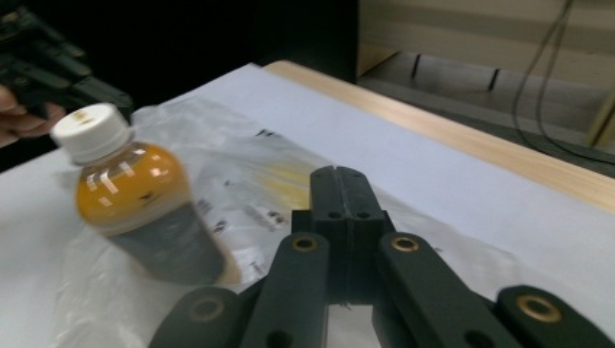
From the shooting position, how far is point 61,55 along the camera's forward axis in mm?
243

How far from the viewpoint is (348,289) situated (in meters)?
0.081

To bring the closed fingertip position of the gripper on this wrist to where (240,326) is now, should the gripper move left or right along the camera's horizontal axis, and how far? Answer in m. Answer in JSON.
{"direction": "left", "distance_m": 0.020}

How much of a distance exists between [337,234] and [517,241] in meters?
0.235

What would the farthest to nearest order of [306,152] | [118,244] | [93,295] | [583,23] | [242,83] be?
1. [583,23]
2. [242,83]
3. [306,152]
4. [93,295]
5. [118,244]

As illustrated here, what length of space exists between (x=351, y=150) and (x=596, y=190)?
0.230 metres

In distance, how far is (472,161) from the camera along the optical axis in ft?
1.064

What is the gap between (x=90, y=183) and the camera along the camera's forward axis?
16.2 cm

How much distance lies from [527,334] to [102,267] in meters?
0.338

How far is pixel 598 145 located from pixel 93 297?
1591mm

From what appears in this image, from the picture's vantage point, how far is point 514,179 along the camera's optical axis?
0.299 metres

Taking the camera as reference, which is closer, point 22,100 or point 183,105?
point 22,100

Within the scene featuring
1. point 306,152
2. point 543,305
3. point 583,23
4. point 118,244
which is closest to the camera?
point 543,305

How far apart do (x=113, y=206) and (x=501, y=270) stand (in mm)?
262

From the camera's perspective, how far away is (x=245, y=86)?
55.2 cm

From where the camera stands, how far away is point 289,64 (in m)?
0.637

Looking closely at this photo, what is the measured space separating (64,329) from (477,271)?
0.327 metres

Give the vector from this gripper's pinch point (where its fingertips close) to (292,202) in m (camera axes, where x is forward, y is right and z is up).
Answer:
(0.195, -0.023, -0.021)

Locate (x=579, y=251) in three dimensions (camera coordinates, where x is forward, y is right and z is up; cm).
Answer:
(23.4, 20.4, -5.8)

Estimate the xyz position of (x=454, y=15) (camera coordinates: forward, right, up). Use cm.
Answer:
(122.4, 57.7, 62.0)

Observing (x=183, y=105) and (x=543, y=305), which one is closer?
(x=543, y=305)

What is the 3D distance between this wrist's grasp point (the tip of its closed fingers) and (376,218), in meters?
0.033

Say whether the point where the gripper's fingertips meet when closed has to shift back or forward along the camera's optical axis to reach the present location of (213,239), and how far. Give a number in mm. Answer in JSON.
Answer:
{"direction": "forward", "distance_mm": 122}

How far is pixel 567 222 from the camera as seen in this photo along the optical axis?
0.833ft

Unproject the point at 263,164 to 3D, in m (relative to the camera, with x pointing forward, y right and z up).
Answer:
(0.363, -0.050, 0.010)

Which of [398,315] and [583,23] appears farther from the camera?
[583,23]

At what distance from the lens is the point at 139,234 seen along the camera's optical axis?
17.7 cm
